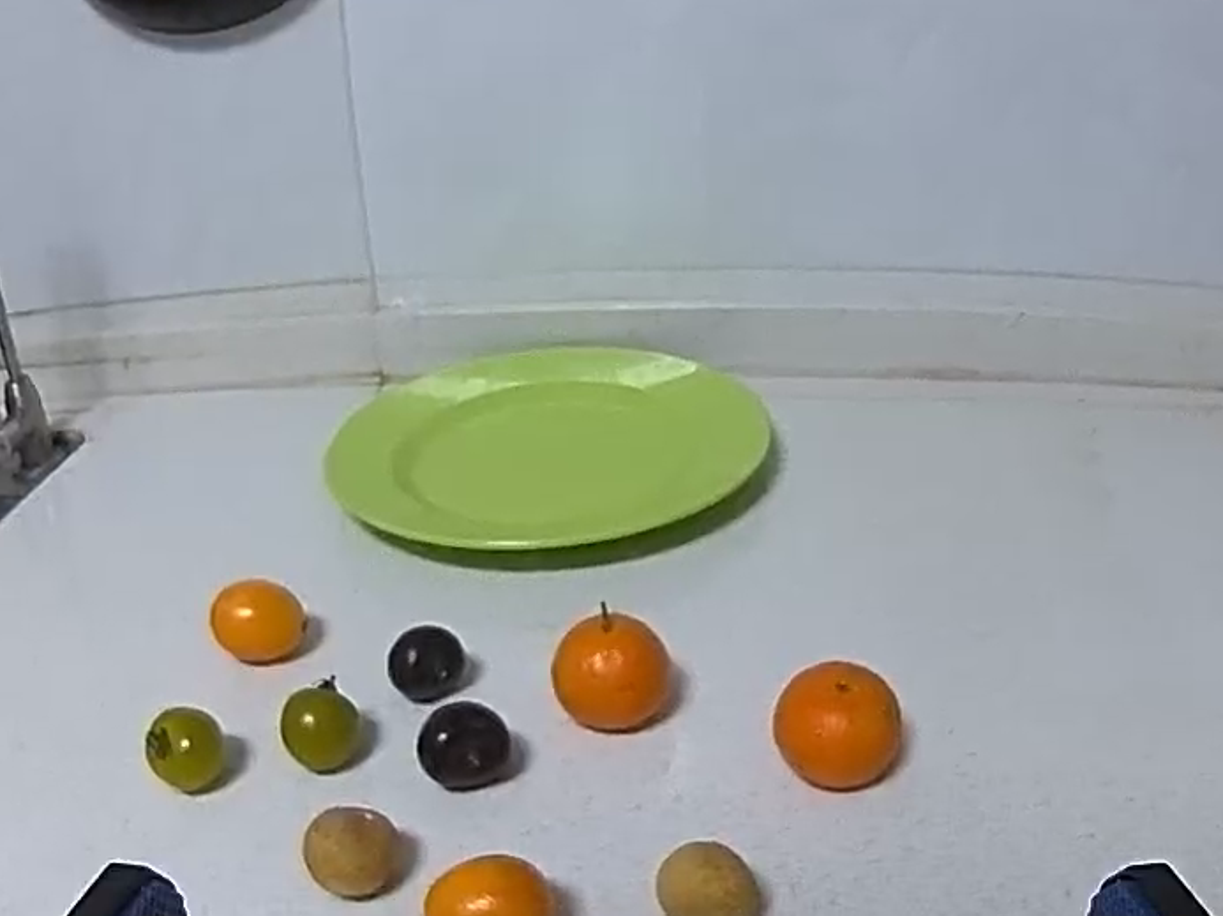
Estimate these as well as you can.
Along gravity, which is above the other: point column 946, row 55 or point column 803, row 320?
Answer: Point column 946, row 55.
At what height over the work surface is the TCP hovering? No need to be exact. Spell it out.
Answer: Six inches.
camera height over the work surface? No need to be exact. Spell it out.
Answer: Ten inches.
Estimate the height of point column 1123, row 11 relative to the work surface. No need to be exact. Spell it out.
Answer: Nine inches.
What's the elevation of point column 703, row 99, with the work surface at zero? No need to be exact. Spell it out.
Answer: Six inches.
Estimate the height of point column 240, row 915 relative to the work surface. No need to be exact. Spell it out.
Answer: Zero inches.
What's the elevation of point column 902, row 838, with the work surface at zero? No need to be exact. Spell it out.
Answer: Zero inches.
